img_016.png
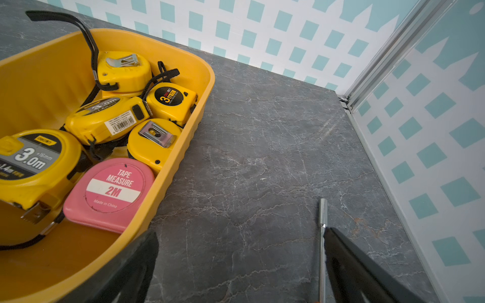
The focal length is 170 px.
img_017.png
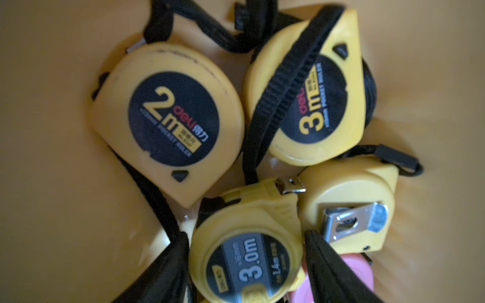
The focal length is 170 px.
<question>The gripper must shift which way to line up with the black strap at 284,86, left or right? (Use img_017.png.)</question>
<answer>I'd say right.</answer>
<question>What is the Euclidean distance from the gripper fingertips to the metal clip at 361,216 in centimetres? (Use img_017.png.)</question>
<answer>The metal clip at 361,216 is 6.5 centimeters away.</answer>
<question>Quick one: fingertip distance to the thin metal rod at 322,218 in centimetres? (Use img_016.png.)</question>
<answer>roughly 14.6 centimeters</answer>
